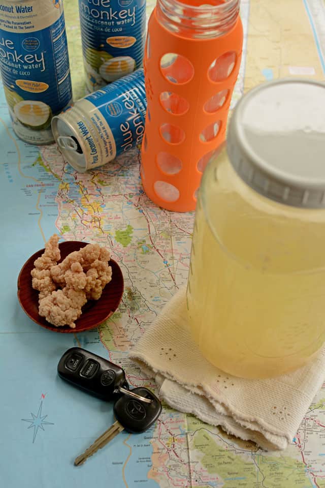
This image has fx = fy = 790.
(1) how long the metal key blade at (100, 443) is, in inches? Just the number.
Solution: 1.8
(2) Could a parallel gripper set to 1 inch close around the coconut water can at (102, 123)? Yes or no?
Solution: no
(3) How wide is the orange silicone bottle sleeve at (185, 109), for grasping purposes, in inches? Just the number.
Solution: 2.6
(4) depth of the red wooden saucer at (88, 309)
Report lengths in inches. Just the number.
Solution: 25.6
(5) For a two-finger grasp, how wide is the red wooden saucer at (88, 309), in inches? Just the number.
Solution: 3.3
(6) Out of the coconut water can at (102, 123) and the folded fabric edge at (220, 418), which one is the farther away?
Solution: coconut water can
